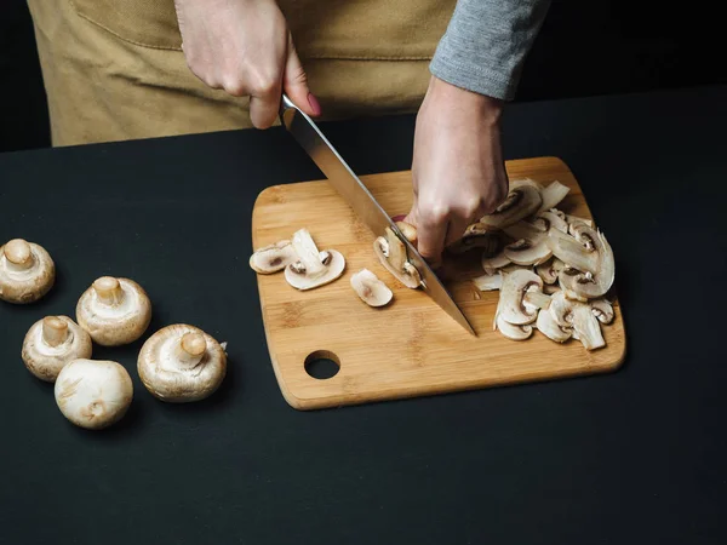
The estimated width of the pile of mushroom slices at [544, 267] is thirteen centimetres.
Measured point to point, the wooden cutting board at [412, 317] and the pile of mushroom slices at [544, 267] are eleven centimetres apart.
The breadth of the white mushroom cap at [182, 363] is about six centimetres.
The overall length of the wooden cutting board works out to twenty-seven centimetres.
